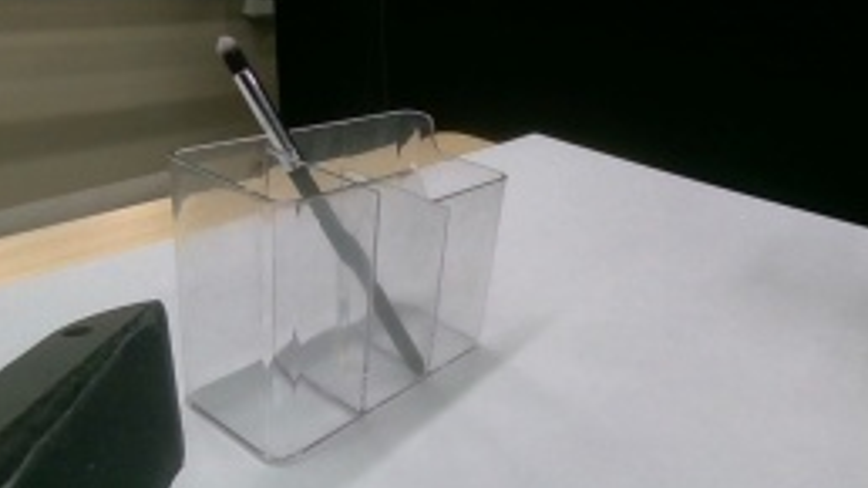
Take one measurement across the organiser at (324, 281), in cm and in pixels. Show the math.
Actual size ≈ 14.9 cm
Edges: (249, 445), (376, 115)
Size in pixels = √((376 - 249)² + (445 - 115)²) = 354 px
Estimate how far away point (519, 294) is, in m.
0.406
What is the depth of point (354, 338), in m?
0.266
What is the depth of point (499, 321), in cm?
37.6
